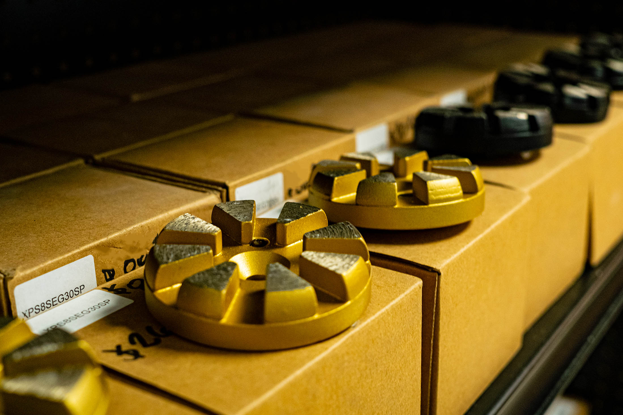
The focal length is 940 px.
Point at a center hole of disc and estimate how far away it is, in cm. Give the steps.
Position in the image: (256, 263)
Endpoints: (229, 260), (287, 259)
Span in pixels = √((287 - 229)² + (260 - 259)²) = 58 px
Physical span ≈ 2.8 cm
Distance = focal length × physical span / span in pixels = 940 × 2.8 / 58 = 45.4 cm
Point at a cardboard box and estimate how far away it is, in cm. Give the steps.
Position in the image: (241, 158)
Endpoints: (104, 162), (353, 149)
Span in pixels = √((353 - 104)² + (162 - 149)²) = 249 px
Physical span ≈ 15.9 cm
Distance = focal length × physical span / span in pixels = 940 × 15.9 / 249 = 60.0 cm
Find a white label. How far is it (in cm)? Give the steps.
Position in the image: (78, 312)
Endpoints: (30, 327), (132, 300)
Span in pixels = √((132 - 30)² + (327 - 300)²) = 106 px
Physical span ≈ 5.0 cm
Distance = focal length × physical span / span in pixels = 940 × 5.0 / 106 = 44.3 cm
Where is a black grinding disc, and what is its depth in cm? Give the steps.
Position in the image: (483, 130)
Endpoints: (416, 132), (550, 127)
Span in pixels = √((550 - 416)² + (132 - 127)²) = 134 px
Physical span ≈ 9.0 cm
Distance = focal length × physical span / span in pixels = 940 × 9.0 / 134 = 63.1 cm
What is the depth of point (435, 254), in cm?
48.9
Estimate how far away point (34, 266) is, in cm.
43.5
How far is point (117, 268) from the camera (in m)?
0.478
